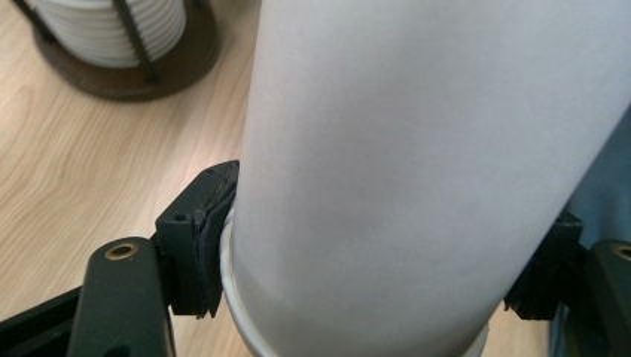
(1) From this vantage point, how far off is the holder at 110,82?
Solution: 19.1 centimeters
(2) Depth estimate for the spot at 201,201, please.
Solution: 7.4 centimeters
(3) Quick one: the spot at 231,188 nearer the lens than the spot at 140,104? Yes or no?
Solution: yes
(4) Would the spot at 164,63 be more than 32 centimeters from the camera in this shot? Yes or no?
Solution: no
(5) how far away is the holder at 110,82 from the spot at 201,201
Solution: 16.4 centimeters
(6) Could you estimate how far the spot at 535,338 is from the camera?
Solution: 19.8 centimeters
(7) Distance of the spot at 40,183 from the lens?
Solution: 17.6 centimeters
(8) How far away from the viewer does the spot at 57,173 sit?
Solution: 17.9 centimeters
